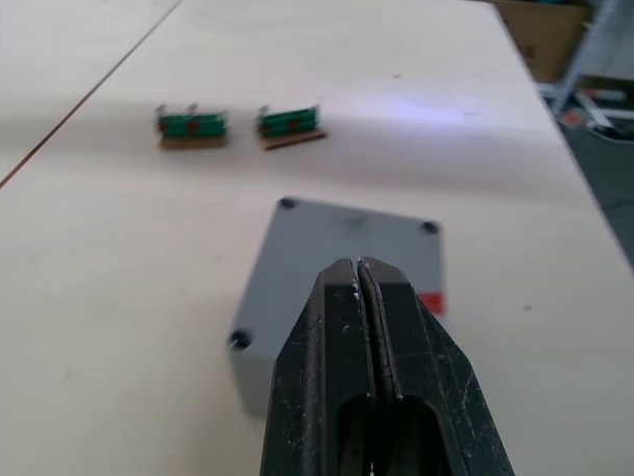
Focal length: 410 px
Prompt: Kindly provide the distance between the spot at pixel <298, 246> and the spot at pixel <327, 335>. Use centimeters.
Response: about 9.2 centimeters

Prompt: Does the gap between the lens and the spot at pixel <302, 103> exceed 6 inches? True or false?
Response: true

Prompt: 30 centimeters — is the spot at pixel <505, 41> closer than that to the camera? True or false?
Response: false

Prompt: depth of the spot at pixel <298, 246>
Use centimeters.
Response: about 15.6 centimeters

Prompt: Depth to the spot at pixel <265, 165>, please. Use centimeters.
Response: about 27.8 centimeters

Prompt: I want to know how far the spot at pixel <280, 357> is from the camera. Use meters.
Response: about 0.066 meters

